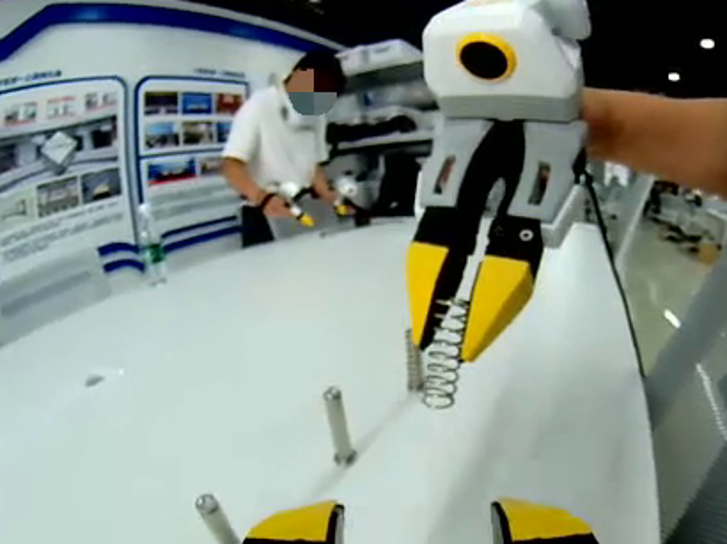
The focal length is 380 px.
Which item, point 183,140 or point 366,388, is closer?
point 366,388

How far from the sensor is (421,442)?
25.2cm

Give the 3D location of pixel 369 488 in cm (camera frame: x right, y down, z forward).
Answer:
(0.1, 13.7, 21.2)

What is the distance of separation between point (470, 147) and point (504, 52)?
58 mm

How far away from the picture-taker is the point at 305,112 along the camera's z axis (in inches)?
55.00

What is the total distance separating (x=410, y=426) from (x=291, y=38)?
11.170 ft

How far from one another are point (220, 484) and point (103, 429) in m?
0.18

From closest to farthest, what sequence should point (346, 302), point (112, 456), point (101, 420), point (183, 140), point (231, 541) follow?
1. point (231, 541)
2. point (112, 456)
3. point (101, 420)
4. point (346, 302)
5. point (183, 140)

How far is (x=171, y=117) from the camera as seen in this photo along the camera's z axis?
2.07m

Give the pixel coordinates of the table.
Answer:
(98,477)

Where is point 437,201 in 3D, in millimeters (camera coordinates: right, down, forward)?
(35, -35, 181)

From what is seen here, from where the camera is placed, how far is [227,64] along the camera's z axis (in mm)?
2342

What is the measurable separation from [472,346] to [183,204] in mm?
2484

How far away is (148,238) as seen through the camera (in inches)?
34.91

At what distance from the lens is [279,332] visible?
1.622 ft

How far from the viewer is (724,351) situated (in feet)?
0.61

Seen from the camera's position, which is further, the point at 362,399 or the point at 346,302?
the point at 346,302

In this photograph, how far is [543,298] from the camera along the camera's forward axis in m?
0.53
